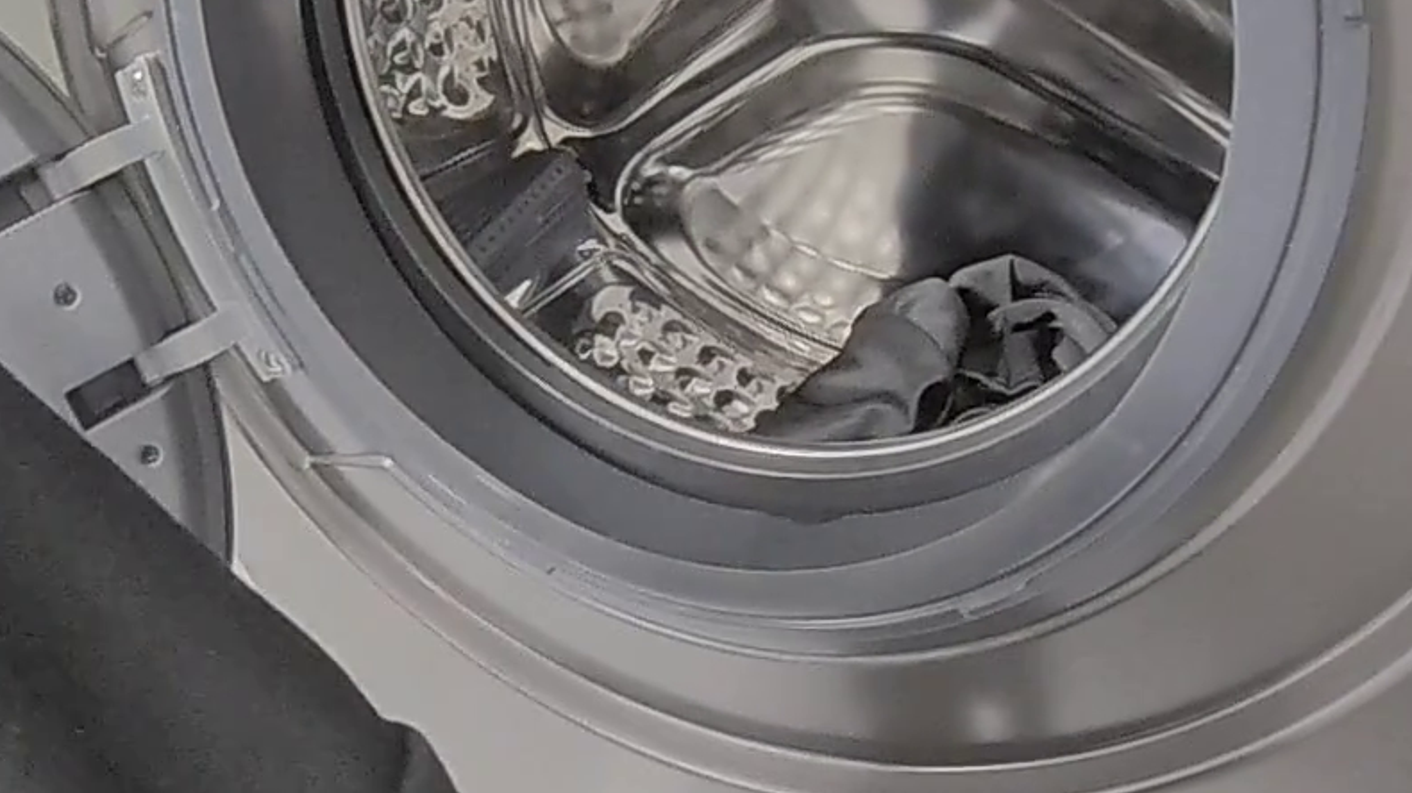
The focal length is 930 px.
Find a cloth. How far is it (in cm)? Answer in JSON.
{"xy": [957, 347], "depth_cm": 38.3}
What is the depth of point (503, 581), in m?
0.347
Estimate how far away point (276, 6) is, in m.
0.287
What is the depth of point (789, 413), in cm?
43.7
